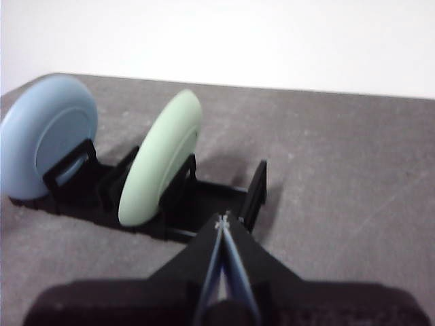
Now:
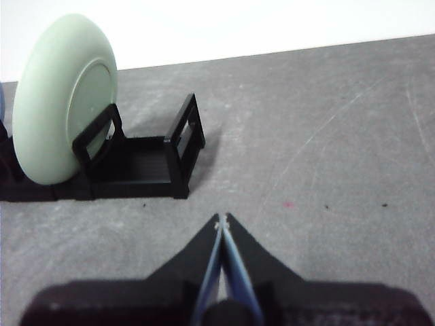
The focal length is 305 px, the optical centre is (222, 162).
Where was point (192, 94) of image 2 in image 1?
[265, 162]
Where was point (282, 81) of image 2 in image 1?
[348, 135]
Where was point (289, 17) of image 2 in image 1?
[366, 63]
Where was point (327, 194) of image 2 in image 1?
hidden
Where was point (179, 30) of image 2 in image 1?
[253, 56]
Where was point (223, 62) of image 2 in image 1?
[290, 96]
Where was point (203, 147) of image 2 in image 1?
[264, 203]
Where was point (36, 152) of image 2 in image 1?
[134, 211]
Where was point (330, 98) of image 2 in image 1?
[394, 172]
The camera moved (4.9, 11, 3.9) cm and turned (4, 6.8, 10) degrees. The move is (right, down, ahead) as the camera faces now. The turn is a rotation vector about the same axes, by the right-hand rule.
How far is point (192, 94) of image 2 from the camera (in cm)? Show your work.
Same point in image 1: (265, 162)
Lens distortion: small
Without the rotation = (265, 162) rotated by (-4, -6.8, -10) degrees = (230, 179)
Disparity in y = 179 - 94 = 85 px
Pixels from centre = 179 - 162 = 17 px
Depth = (focal length · move down - pixels from centre · move ahead) / disparity = (305 · 11 - 17 · 3.9) / 85 = (3355 - 66.3) / 85 = 3288.7 / 85 = 38.7 cm
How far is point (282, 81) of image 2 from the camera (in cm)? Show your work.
Same point in image 1: (348, 135)
Lens distortion: small
Without the rotation = (348, 135) rotated by (-4, -6.8, -10) degrees = (303, 140)
Disparity in y = 140 - 81 = 59 px
Pixels from centre = 140 - 162 = -22 px
Depth = (focal length · move down - pixels from centre · move ahead) / disparity = (305 · 11 - (-22) · 3.9) / 59 = (3355 - (-85.8)) / 59 = 3440.8 / 59 = 58.3 cm
